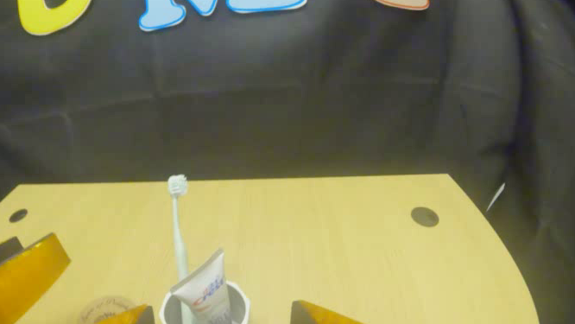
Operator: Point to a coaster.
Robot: (x=104, y=308)
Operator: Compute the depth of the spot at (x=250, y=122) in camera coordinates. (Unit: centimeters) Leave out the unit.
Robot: 59
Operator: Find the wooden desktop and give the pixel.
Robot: (x=357, y=258)
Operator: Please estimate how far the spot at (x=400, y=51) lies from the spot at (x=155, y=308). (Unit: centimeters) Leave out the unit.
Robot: 68
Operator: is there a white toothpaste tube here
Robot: Yes.
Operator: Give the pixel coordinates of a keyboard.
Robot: No keyboard in view.
